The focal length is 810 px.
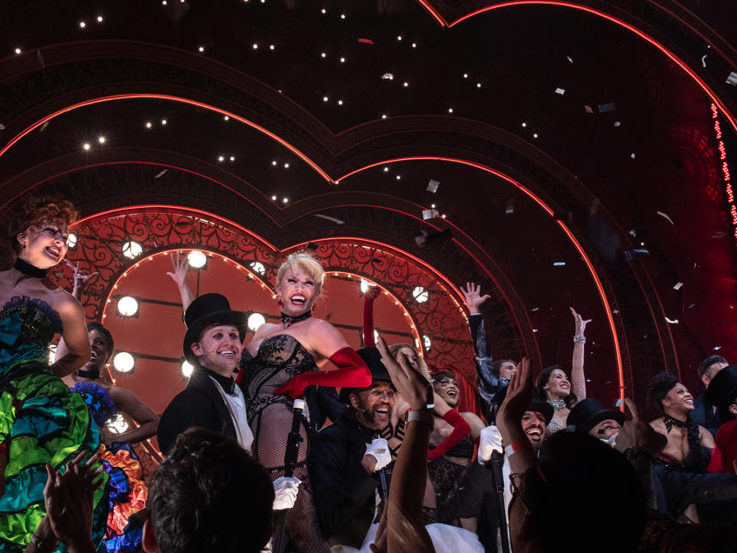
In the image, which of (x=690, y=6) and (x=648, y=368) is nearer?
(x=690, y=6)

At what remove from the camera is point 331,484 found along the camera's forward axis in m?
3.83

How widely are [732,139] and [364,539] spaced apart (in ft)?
17.1

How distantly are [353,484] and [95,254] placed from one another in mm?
5971

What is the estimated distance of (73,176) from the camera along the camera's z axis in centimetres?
873

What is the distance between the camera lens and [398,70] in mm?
8088

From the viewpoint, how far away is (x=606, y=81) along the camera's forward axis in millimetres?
7607

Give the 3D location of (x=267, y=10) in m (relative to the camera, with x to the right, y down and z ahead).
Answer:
(-0.94, -2.45, 7.37)

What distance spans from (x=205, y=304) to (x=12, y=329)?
1231 millimetres

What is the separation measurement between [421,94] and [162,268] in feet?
11.7

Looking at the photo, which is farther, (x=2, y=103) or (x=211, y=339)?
(x=2, y=103)

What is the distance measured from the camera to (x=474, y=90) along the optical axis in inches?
330

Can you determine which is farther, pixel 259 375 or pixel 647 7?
pixel 647 7

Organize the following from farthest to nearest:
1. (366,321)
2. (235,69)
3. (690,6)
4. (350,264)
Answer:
(350,264) > (235,69) > (690,6) > (366,321)

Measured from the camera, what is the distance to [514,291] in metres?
10.5

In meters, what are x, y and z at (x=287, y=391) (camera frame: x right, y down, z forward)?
(-0.40, 0.56, 3.93)

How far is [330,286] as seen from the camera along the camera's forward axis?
34.1ft

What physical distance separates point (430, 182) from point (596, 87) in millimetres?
2583

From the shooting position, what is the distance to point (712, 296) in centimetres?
805

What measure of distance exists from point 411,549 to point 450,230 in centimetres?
907

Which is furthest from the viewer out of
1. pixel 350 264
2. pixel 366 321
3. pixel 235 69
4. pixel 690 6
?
pixel 350 264

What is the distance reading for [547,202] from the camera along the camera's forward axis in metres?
9.14

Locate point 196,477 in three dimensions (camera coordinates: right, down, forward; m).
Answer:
(-0.33, 0.39, 1.55)
